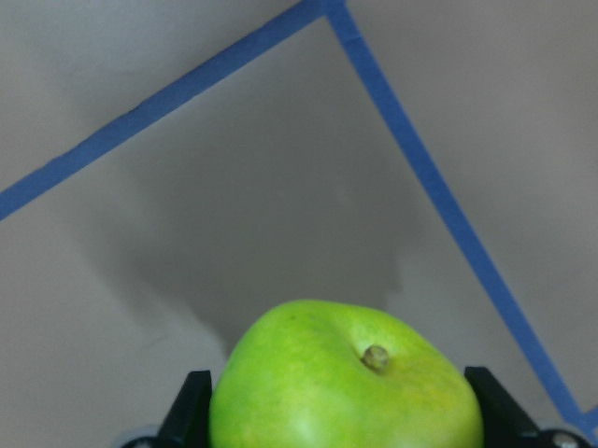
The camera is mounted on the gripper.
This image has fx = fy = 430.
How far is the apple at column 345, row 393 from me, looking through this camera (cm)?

Roughly 12.9 cm.

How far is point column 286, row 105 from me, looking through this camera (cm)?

Roughly 18.5 cm.

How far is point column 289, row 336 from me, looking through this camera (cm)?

Roughly 14.5 cm.

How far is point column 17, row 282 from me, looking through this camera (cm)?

Roughly 18.0 cm.

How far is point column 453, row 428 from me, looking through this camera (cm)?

Roughly 12.5 cm.

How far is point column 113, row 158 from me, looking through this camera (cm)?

Roughly 18.0 cm.

